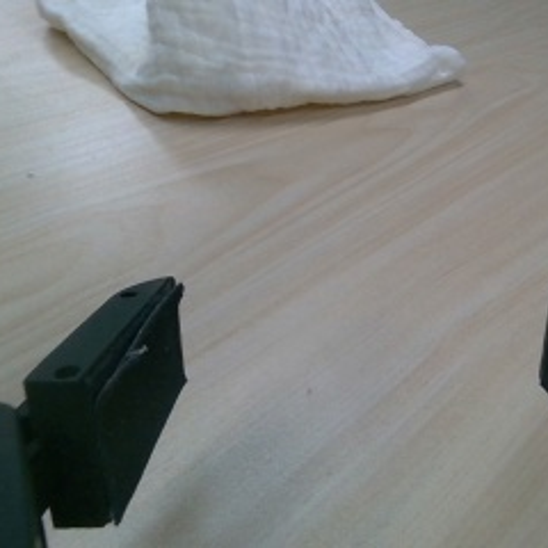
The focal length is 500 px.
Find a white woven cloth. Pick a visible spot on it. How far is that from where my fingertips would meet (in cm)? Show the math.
Where the fingertips would meet: at (357, 302), depth ~ 11.2 cm
White woven cloth: at (211, 58), depth ~ 21.4 cm
Ahead = object depth - fingertip depth = 21.4 - 11.2 = 10.2 cm
Right of the fingertips ~ -5.4 cm
Down from the fingertips ~ -10.0 cm
Distance = sqrt(ahead**2 + right**2 + down**2) = sqrt(10.2**2 + (-5.4)**2 + (-10.0)**2) = 15.3 cm
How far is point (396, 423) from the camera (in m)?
0.145
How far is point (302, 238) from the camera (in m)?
0.188
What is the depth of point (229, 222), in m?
0.188
